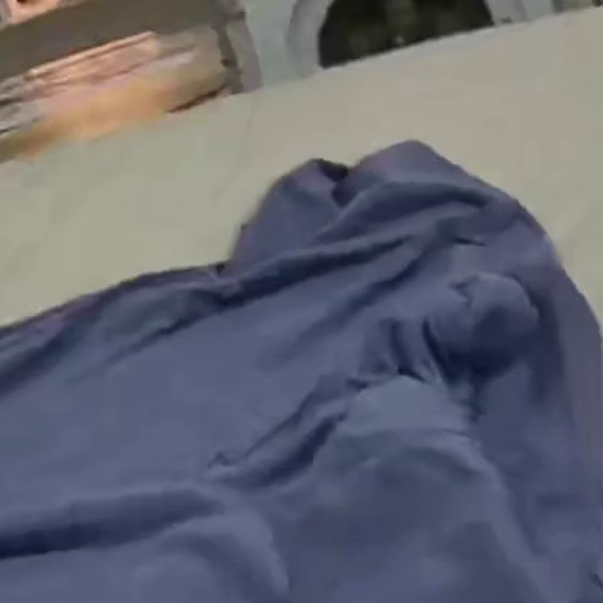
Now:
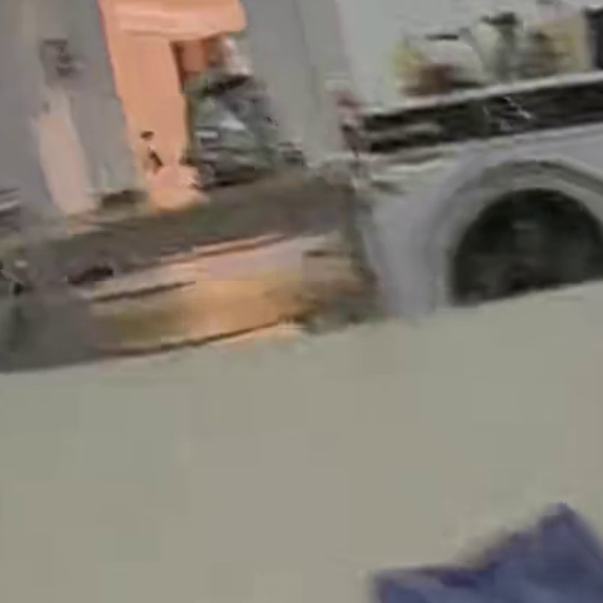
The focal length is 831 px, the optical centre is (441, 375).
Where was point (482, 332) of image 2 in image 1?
[347, 82]
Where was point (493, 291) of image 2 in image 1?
[362, 55]
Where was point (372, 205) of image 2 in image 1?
out of view
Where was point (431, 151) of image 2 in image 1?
out of view
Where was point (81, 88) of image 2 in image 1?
out of view
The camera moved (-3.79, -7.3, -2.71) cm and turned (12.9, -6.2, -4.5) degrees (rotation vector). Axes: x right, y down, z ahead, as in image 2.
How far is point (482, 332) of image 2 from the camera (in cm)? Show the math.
Match in image 1: (347, 82)
Lens distortion: too large to triangulate
Depth by eye ≈ 102.9 cm
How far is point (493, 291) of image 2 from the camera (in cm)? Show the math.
Match in image 1: (362, 55)
Lens distortion: too large to triangulate
Depth by eye ≈ 172.5 cm
